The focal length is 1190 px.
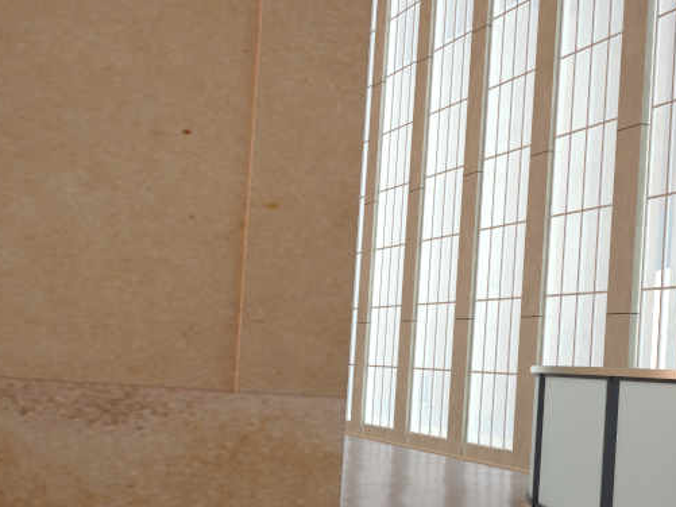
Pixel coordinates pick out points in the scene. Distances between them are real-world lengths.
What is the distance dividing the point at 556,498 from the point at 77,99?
8838 mm

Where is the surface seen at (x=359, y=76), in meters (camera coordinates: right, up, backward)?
(0.10, 0.85, -5.80)

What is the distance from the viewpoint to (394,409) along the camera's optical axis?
31.9 m

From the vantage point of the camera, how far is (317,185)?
5689 millimetres

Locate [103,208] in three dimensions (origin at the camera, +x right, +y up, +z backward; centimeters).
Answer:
(-106, 20, -536)

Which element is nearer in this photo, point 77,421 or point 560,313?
point 77,421

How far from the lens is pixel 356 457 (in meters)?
21.3

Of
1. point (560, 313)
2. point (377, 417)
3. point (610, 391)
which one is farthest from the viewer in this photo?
point (377, 417)

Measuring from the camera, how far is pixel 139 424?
17.4 feet

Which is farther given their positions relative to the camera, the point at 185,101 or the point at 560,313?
the point at 560,313

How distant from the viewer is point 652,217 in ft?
72.4

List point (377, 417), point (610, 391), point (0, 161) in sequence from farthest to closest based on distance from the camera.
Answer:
point (377, 417) → point (610, 391) → point (0, 161)

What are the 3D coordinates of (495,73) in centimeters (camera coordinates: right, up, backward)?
(369, 421, -2858)

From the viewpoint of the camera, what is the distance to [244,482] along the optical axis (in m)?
5.47

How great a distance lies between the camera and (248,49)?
5.65 metres

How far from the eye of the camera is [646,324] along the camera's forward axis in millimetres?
21855

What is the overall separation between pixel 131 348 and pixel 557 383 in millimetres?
8469

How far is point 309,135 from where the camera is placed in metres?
5.69

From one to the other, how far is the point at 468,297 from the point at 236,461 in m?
23.2

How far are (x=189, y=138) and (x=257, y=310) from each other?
86 centimetres

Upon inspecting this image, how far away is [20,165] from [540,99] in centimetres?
2185

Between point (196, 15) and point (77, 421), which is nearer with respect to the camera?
point (77, 421)

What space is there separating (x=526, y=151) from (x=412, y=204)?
19.3ft
